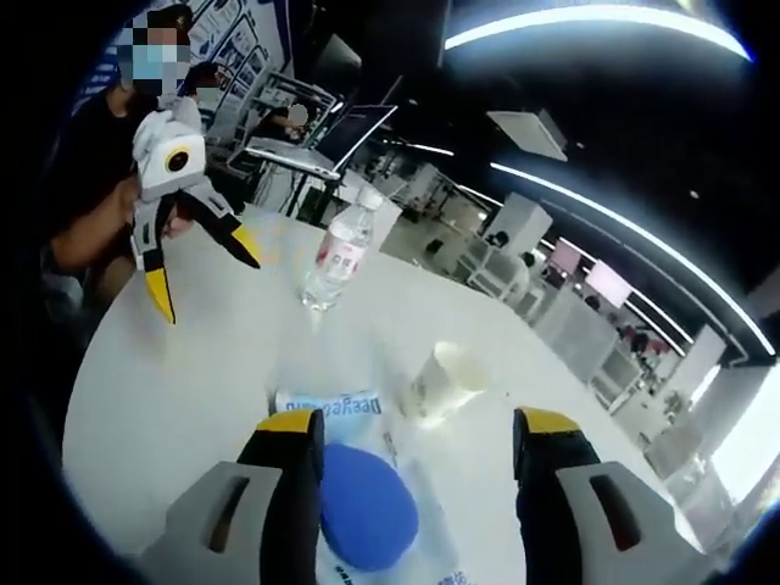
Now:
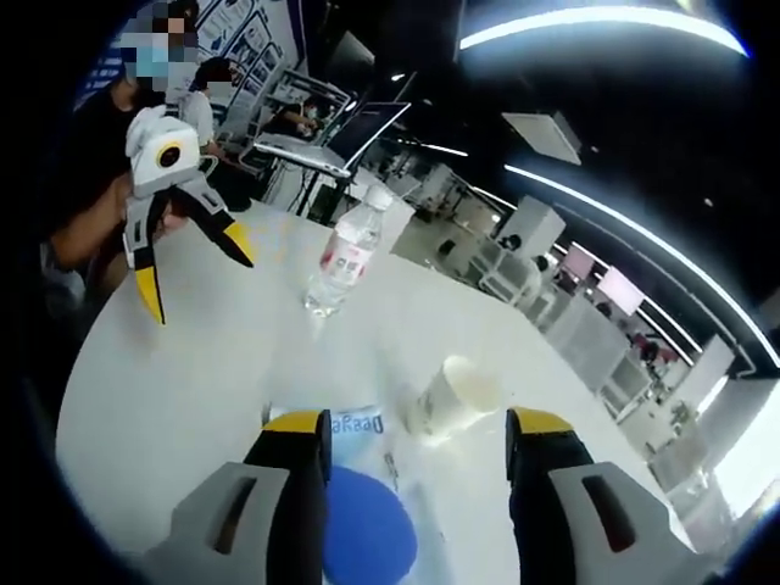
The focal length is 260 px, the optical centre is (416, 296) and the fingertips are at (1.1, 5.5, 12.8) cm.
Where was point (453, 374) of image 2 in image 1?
[443, 358]
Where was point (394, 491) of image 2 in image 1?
[393, 467]
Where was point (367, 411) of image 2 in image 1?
[365, 394]
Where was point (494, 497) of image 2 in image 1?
[489, 475]
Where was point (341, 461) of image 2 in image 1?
[342, 440]
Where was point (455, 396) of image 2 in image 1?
[445, 377]
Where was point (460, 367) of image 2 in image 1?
[450, 352]
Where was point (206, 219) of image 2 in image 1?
[213, 223]
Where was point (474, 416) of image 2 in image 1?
[465, 395]
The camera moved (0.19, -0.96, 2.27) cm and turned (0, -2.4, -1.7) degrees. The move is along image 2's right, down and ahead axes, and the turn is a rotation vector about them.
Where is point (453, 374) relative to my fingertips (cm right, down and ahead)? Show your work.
Match in image 1: (443, 358)
Lens distortion: too large to triangulate
Depth by eye ≈ 23.1 cm
Right of the camera ≈ 3.4 cm
Down from the camera ≈ 7.2 cm
Offset = (right, down, depth) - fingertips = (3.4, 7.2, 23.1) - (1.1, 5.5, 12.8) = (2.3, 1.7, 10.3) cm
Between the fingers? no
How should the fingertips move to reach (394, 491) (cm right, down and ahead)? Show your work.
Match in image 1: (393, 467)
Lens distortion: too large to triangulate
Depth by eye ≈ 15.9 cm
Right of the camera ≈ -1.7 cm
Down from the camera ≈ 15.2 cm
Offset = (right, down, depth) - fingertips = (-1.7, 15.2, 15.9) - (1.1, 5.5, 12.8) = (-2.8, 9.7, 3.1) cm
Between the fingers? no
